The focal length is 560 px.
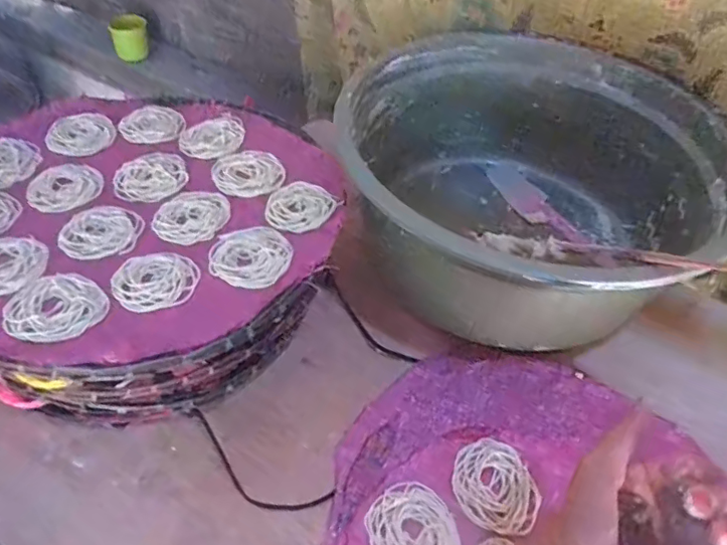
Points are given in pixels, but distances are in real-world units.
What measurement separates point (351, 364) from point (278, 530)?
175 millimetres

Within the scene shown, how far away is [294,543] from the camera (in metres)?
0.46

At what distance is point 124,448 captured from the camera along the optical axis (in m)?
0.49

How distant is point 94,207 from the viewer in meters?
0.56

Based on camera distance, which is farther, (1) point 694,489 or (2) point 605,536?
(2) point 605,536

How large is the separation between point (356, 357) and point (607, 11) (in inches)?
20.14

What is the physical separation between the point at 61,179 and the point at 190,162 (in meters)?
0.13

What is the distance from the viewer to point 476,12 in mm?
752

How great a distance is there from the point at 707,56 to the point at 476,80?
26.6 cm

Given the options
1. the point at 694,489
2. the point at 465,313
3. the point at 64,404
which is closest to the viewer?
the point at 694,489

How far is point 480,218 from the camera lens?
757 mm

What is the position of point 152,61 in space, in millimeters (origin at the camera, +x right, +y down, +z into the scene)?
(-489, -488, 1282)

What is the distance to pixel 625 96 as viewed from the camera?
723mm

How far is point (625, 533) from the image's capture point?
357 mm

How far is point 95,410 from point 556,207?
2.011ft

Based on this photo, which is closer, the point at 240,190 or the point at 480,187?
the point at 240,190

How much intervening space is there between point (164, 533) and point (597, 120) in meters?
0.70

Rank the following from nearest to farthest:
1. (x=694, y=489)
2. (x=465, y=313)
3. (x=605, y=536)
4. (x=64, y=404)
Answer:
(x=694, y=489), (x=605, y=536), (x=64, y=404), (x=465, y=313)

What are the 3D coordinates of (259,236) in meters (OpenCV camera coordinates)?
(-0.100, -0.035, 0.539)

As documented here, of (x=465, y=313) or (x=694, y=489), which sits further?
(x=465, y=313)

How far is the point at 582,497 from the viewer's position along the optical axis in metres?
0.37

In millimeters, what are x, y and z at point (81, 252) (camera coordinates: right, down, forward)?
(-263, -18, 514)

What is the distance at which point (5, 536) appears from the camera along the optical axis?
438 mm
